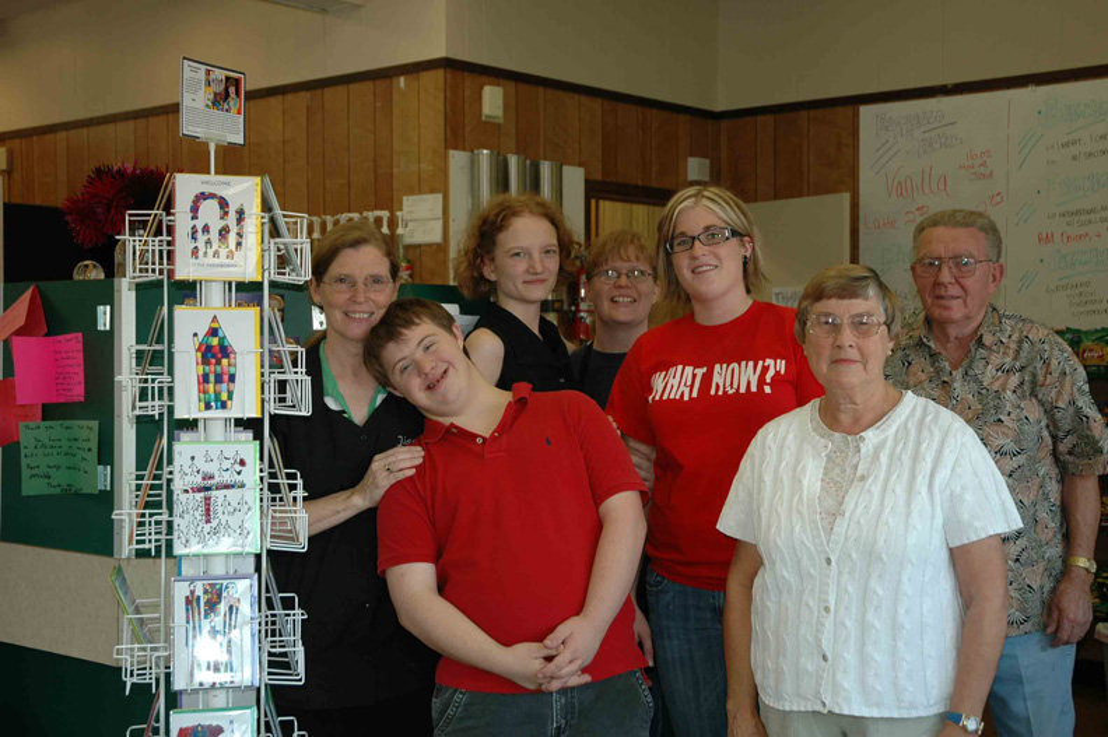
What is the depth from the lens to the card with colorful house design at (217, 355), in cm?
182.6
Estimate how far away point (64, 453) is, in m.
3.40
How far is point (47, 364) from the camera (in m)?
3.40
